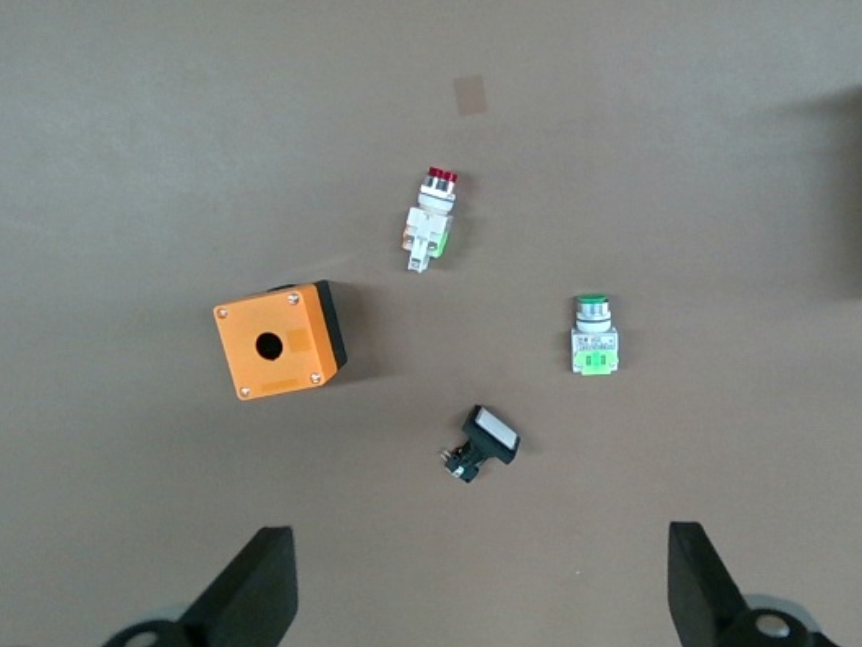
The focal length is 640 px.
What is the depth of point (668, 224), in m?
0.53
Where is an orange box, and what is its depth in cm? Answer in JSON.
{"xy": [279, 334], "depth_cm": 48.3}
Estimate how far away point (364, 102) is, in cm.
51.6
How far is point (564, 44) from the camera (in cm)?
50.7
